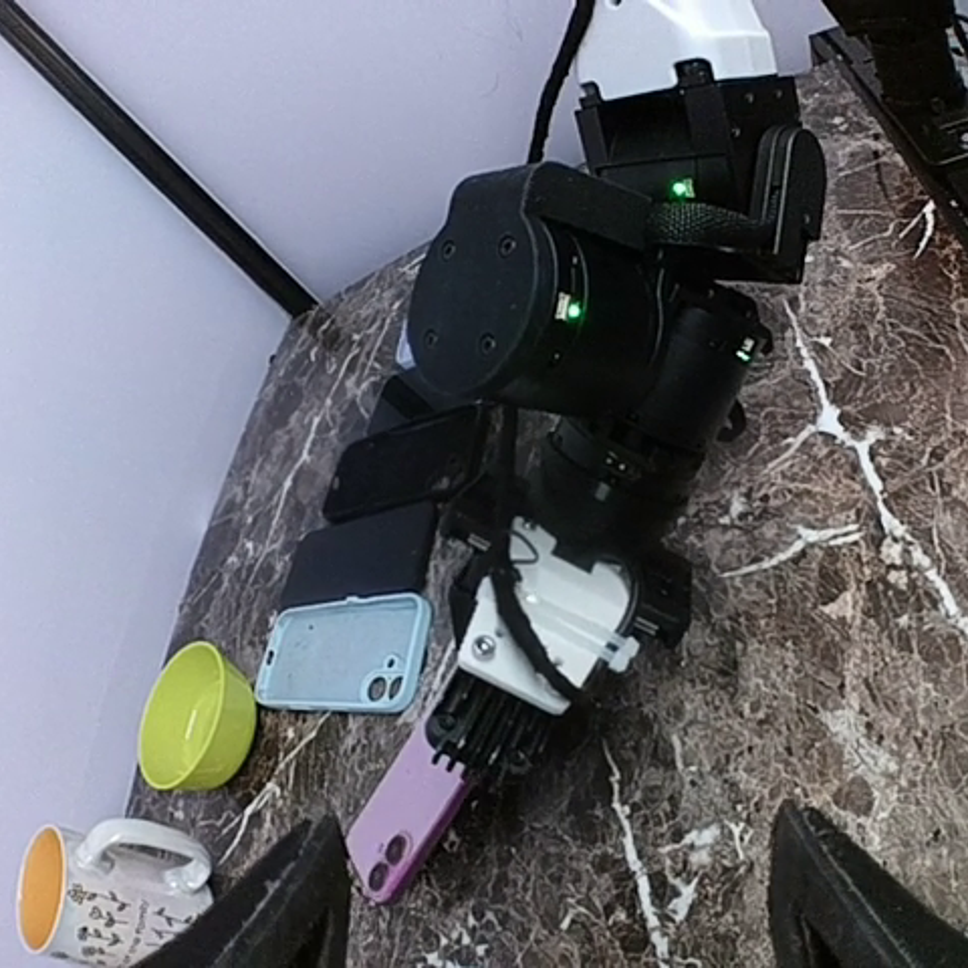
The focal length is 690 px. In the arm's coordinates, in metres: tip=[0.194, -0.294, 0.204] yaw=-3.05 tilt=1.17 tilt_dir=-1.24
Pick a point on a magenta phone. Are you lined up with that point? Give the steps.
Magenta phone: pixel (420, 795)
Spot straight below the gripper: (809, 898)
Gap right in the image: about -0.187 m
Gap up in the image: about 0.069 m
Image right, in the arm's axes = (cos(yaw), sin(yaw)) = (cos(-3.05), sin(-3.05)) = (-0.996, -0.091)
Image up, in the arm's axes = (-sin(yaw), cos(yaw)) = (0.091, -0.996)
Move = gap right * image right + gap up * image up = -0.187 * (-0.996, -0.091) + 0.069 * (0.091, -0.996) = (0.193, -0.052) m
Goal = tip + move = (0.194, -0.294) + (0.193, -0.052) = (0.387, -0.346) m
Distance to move = sqrt(0.193^2 + (-0.052)^2) = 0.200 m
Lined up (within 0.02 m)? 0.200 >= 0.02, so no
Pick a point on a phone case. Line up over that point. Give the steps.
Phone case: pixel (339, 656)
Spot straight below the gripper: (809, 898)
Gap right in the image: about -0.271 m
Gap up in the image: about 0.172 m
Image right, in the arm's axes = (cos(yaw), sin(yaw)) = (cos(-3.05), sin(-3.05)) = (-0.996, -0.091)
Image up, in the arm's axes = (-sin(yaw), cos(yaw)) = (0.091, -0.996)
Move = gap right * image right + gap up * image up = -0.271 * (-0.996, -0.091) + 0.172 * (0.091, -0.996) = (0.286, -0.147) m
Goal = tip + move = (0.194, -0.294) + (0.286, -0.147) = (0.480, -0.441) m
Distance to move = sqrt(0.286^2 + (-0.147)^2) = 0.322 m
Lined up already (within 0.02 m)? 0.322 >= 0.02, so no
